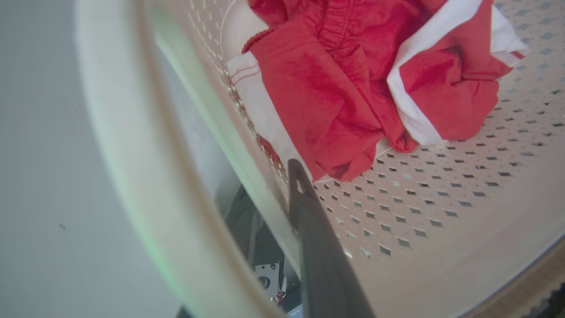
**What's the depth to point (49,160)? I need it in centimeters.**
approx. 36.1 cm

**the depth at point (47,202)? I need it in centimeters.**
approx. 37.0 cm

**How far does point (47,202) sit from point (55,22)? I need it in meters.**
approx. 0.308 m

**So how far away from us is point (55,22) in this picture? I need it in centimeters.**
approx. 32.0 cm

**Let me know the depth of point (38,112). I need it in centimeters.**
approx. 34.4 cm

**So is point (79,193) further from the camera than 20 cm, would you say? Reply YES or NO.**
YES

